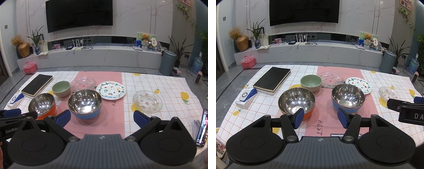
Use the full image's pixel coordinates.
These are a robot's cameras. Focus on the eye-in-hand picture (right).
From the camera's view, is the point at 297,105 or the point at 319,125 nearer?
the point at 319,125

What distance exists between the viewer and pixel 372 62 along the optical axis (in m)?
1.56

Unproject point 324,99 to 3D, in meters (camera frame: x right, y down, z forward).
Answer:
(0.017, 0.055, 0.411)

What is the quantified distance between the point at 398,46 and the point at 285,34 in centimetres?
234.9

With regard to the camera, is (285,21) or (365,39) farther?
(365,39)

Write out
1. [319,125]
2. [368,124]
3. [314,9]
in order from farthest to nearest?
[314,9] > [319,125] > [368,124]

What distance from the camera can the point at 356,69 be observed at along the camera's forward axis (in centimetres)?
63.2

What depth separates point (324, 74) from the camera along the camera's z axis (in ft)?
1.79

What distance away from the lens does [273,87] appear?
1.406 ft

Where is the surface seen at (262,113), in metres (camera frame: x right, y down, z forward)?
(-0.233, 0.107, 0.331)

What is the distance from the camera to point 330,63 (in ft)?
5.33

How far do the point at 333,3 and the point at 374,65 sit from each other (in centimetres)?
131.4

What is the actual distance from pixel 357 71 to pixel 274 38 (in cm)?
175.1

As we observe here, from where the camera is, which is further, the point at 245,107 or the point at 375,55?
the point at 375,55

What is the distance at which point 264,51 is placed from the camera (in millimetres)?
1489

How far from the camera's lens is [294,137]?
60 mm

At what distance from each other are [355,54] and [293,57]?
3.463ft

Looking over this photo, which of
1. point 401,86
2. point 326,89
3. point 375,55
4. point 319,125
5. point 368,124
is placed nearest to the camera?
point 368,124

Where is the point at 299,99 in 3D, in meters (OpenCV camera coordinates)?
(-0.077, 0.047, 0.350)

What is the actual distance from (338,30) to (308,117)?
5.414ft

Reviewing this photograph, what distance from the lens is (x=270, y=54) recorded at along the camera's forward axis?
1.53 meters

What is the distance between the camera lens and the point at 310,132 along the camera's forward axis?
290 millimetres

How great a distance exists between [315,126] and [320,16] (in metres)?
1.59
